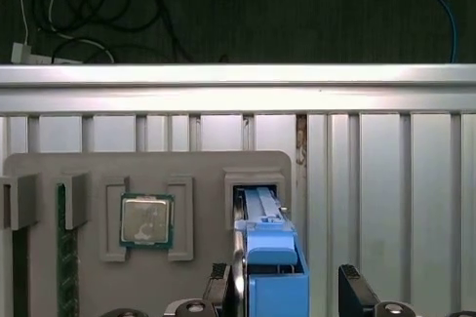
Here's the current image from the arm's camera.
Please report the distance between the lens and the grey holder plate. Answer: roughly 28 cm
Check which of the processor chip and the disk is farther from the camera. Answer: the processor chip
Compute the depth of the green memory stick in camera coordinates. Answer: roughly 26 cm
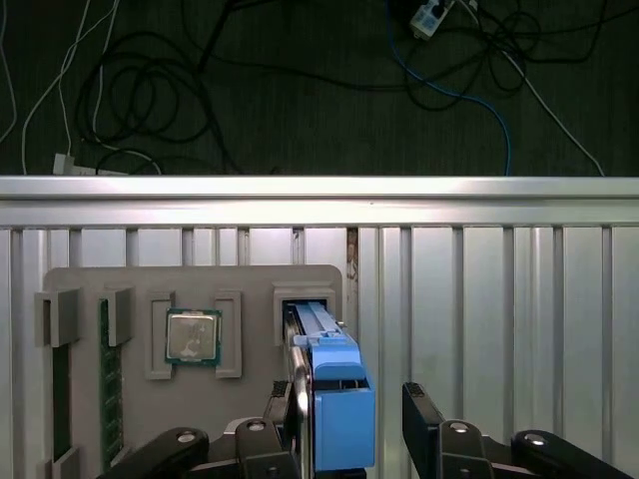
Please report the distance between the lens and the processor chip. Answer: roughly 26 cm
Check which of the ribbed metal table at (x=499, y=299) and the green memory stick is farther from the camera. Answer: the ribbed metal table
Compute the depth of the grey holder plate in camera coordinates. Answer: roughly 28 cm
